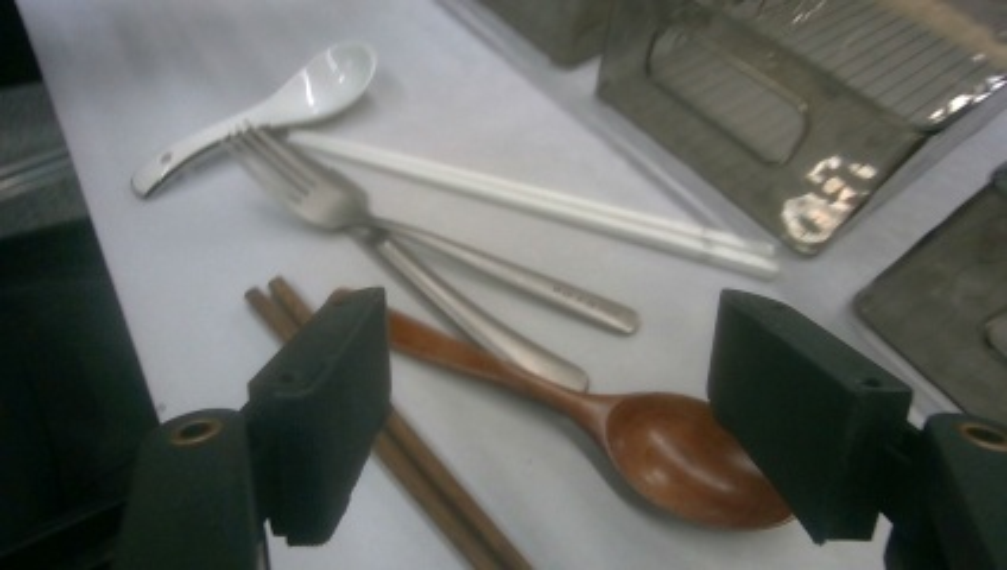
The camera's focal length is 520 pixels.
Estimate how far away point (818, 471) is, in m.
0.074
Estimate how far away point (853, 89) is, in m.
0.184
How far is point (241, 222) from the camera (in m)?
0.237
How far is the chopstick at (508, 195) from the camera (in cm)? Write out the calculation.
Real span ~ 24.6 cm
Endpoints: (292, 142), (778, 263)
Span in pixels = sqrt((778 - 292)**2 + (263 - 142)**2) = 501 px
Depth = focal length * real span / span in pixels = 520 * 24.6 / 501 = 25.5 cm
